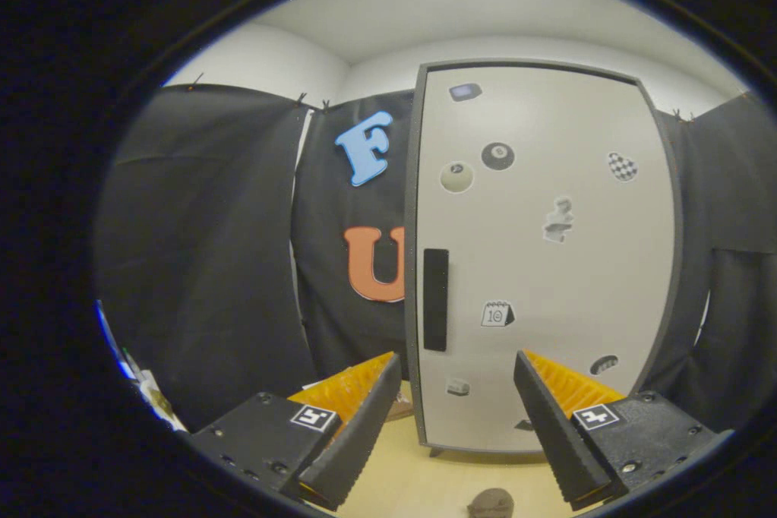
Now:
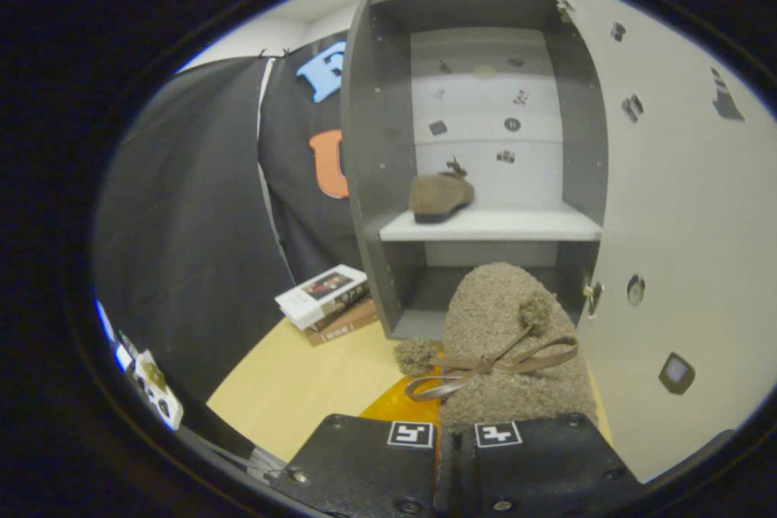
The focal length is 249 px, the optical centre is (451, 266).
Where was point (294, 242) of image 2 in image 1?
[317, 327]
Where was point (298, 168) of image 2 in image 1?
[330, 258]
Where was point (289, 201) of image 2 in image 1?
[318, 288]
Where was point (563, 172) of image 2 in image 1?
hidden
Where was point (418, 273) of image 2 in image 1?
hidden
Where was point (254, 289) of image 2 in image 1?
[272, 361]
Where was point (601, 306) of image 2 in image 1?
hidden
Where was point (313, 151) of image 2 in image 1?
[347, 244]
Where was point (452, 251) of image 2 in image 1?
hidden
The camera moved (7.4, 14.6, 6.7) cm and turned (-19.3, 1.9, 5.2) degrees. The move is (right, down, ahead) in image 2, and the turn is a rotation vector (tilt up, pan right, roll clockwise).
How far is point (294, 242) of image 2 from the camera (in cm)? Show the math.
Match in image 1: (317, 327)
Lens distortion: too large to triangulate
Depth ≈ 90.6 cm
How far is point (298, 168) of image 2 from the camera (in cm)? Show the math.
Match in image 1: (330, 258)
Lens distortion: too large to triangulate
Depth ≈ 75.7 cm
